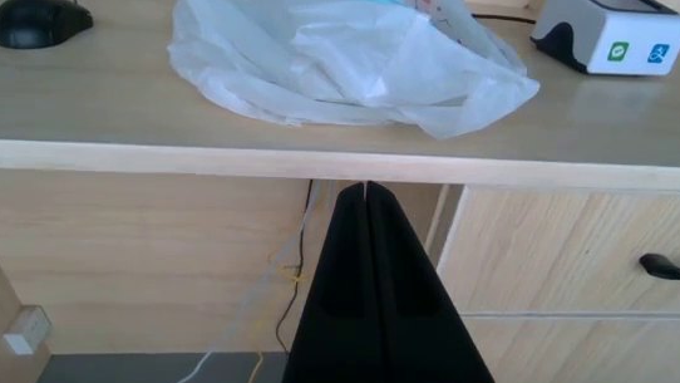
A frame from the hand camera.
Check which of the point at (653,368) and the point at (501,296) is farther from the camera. the point at (653,368)
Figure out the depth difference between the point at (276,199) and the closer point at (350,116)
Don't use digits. fifty-seven centimetres
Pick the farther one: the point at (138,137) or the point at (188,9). the point at (188,9)
